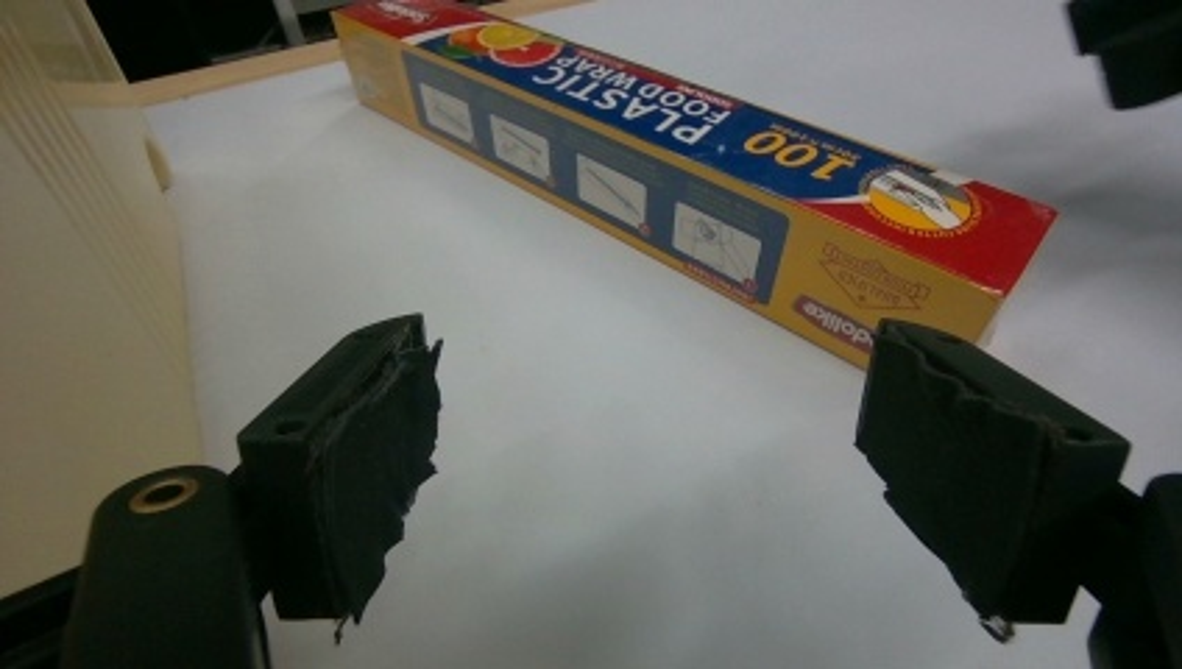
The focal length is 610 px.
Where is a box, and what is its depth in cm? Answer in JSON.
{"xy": [840, 235], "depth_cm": 19.0}
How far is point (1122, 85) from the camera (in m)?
0.194
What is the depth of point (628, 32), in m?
0.427
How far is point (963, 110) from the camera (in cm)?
34.4
